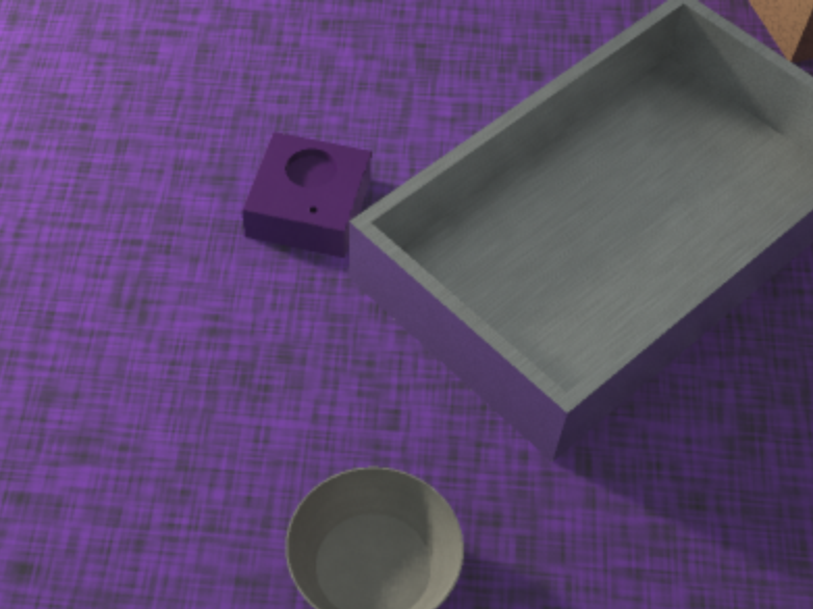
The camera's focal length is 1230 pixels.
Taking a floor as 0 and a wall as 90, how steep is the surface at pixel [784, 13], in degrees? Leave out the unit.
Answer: 90
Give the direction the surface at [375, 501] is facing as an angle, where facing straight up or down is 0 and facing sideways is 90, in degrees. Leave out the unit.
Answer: 54
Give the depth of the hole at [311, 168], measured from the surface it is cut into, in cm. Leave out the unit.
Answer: 0.6
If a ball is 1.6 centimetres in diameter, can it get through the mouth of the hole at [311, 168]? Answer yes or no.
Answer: Yes.
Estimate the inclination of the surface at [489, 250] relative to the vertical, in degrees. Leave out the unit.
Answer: 90
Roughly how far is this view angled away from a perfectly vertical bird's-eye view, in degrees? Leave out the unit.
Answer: 36
